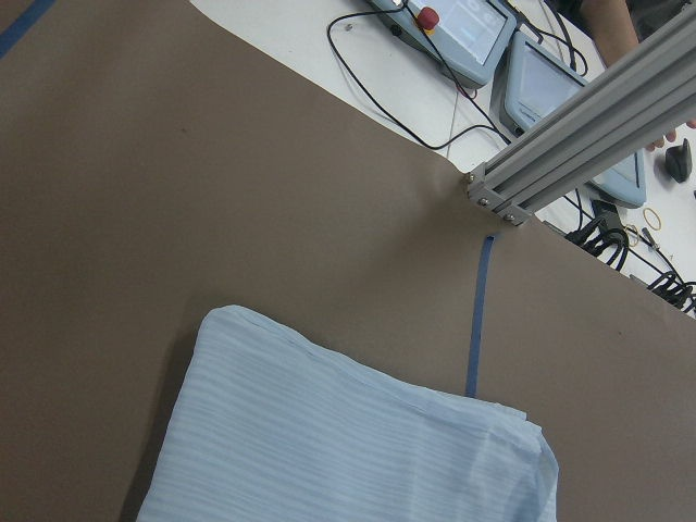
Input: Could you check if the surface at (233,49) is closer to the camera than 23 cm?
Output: nope
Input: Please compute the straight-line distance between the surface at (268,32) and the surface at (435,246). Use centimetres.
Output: 34.6
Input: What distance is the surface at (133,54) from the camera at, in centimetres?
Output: 36.9
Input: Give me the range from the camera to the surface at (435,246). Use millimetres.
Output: 443
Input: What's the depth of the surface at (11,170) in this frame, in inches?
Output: 11.7
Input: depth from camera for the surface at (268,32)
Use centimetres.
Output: 59.6
